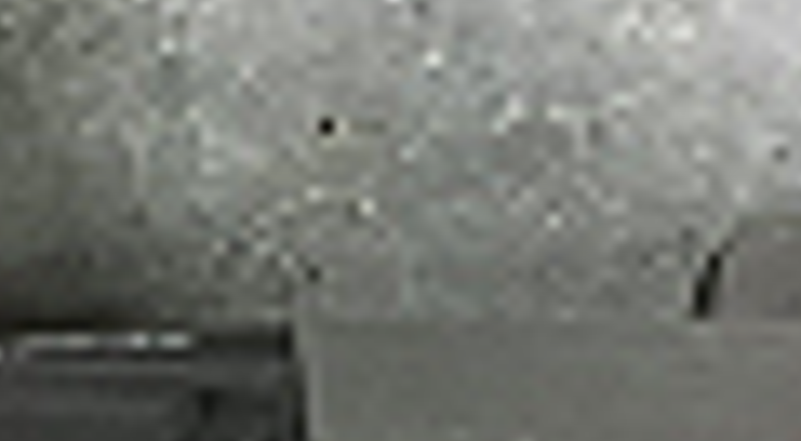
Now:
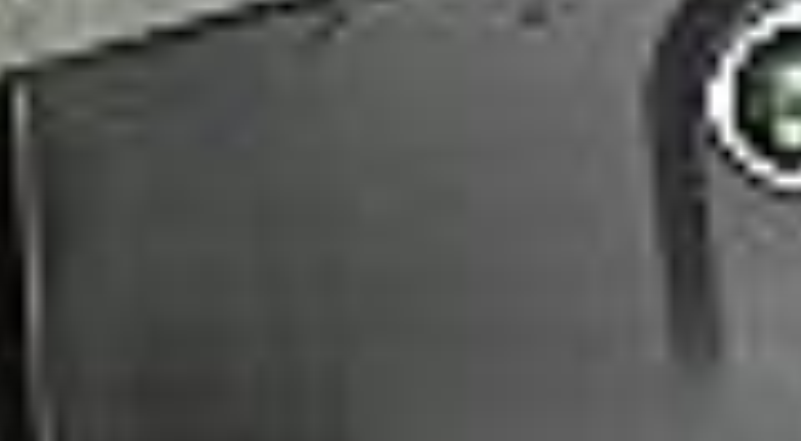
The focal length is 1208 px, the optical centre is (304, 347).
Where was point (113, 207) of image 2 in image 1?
out of view
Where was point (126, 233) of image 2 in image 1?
out of view
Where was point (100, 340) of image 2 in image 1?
out of view
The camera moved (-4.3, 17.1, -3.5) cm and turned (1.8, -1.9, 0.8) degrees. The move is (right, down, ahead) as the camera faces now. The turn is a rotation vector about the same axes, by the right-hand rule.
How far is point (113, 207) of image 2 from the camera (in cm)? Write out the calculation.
In image 1: out of view, so can't triangulate
Estimated depth ~ 54.5 cm
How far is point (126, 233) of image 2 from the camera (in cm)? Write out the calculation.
In image 1: out of view, so can't triangulate
Estimated depth ~ 54.2 cm
